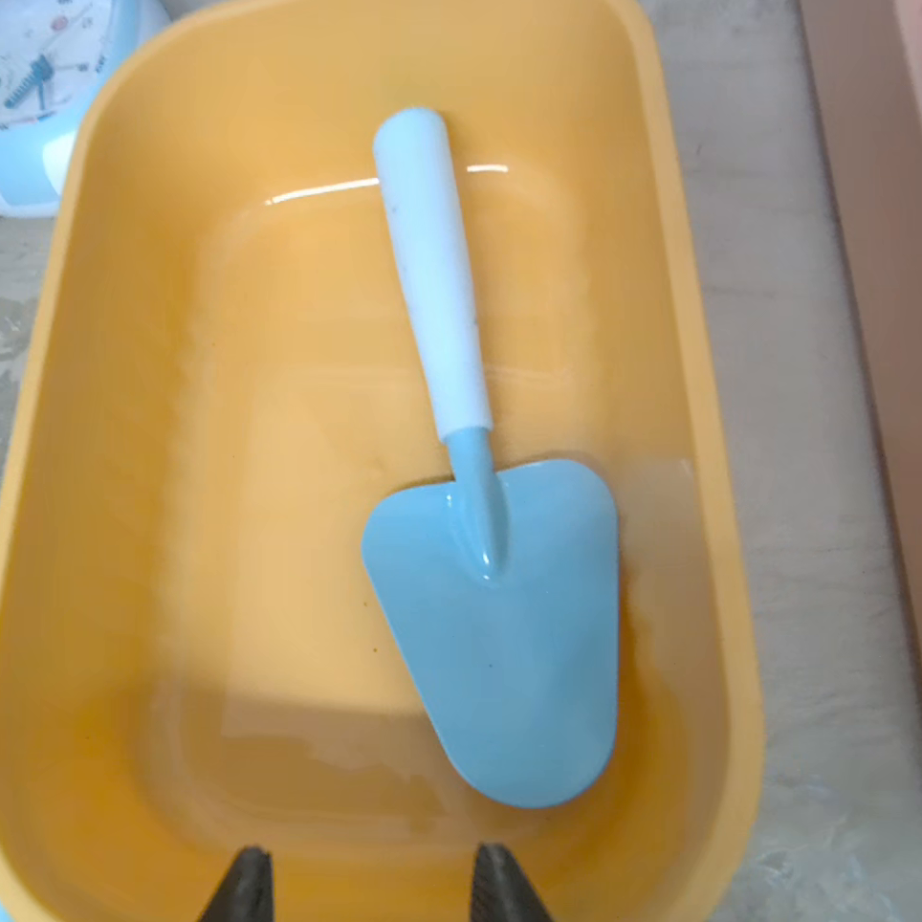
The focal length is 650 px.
Reading the photo left to right like a line of English text, do you come to the yellow bin at <191, 714> after or before the photo's centre?
Before.
If the picture were mirrored top-to-bottom, would the pale blue shovel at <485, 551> then sit nearer the top edge than the pale blue handle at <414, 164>?
Yes.
